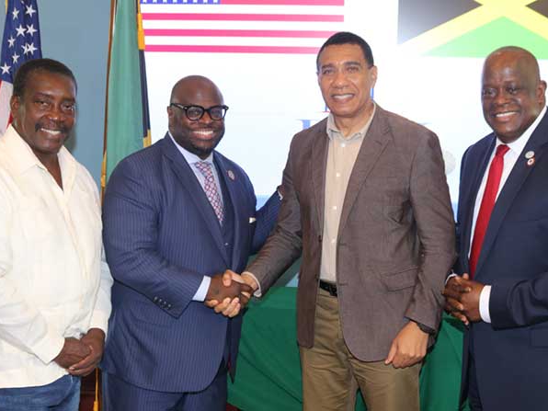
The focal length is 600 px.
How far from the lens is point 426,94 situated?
3.66 meters

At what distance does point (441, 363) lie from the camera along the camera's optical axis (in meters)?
3.01

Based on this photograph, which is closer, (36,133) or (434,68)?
(36,133)

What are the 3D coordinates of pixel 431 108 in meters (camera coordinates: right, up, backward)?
(0.97, 0.59, -3.65)

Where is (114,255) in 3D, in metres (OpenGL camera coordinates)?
(-0.60, -0.19, -2.24)

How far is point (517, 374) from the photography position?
6.72 ft

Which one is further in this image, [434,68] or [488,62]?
[434,68]

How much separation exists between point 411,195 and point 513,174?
13.9 inches

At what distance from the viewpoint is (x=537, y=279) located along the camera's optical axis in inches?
76.8

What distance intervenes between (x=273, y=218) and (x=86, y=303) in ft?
3.22

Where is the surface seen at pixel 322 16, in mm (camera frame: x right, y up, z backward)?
(297, 1164, -3657)

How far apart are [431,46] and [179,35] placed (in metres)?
1.56

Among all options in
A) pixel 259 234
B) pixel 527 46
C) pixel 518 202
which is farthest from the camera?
pixel 527 46

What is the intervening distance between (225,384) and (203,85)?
127 centimetres

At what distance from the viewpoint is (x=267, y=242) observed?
2.60 metres

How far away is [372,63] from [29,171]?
1337mm

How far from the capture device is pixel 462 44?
3622mm

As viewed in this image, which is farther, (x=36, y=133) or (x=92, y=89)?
(x=92, y=89)

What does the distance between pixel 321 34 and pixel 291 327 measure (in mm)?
1794

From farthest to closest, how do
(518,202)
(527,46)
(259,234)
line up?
(527,46), (259,234), (518,202)

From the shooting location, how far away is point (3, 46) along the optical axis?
10.8ft

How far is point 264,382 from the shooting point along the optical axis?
10.4 feet

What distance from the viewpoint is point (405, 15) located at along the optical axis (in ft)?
11.9
